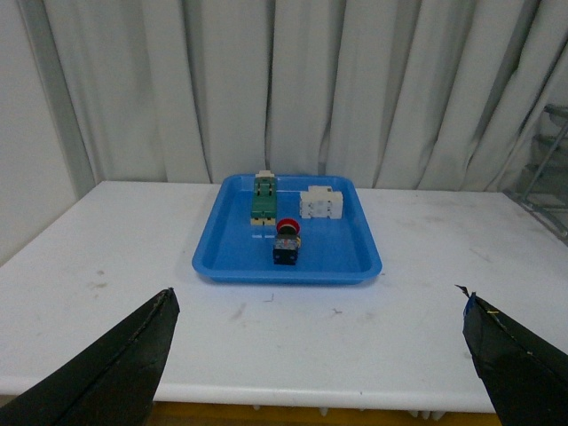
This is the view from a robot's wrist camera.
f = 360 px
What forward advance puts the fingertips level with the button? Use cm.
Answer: 35.9 cm.
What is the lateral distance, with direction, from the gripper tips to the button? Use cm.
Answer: 0.4 cm left.
